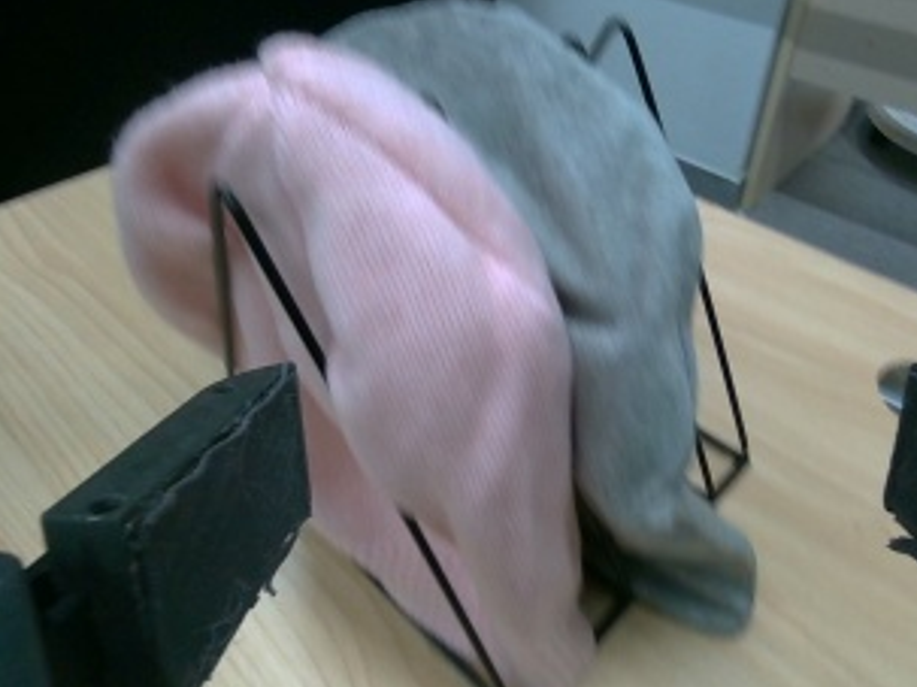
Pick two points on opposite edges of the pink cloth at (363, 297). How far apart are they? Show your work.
True size ≈ 18.3 cm
Edges: (199, 76), (580, 588)
Size in the image = sqrt((580 - 199)^2 + (588 - 76)^2) = 638 px
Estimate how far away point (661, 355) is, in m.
0.177
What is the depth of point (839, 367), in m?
0.361
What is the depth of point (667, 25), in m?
1.387
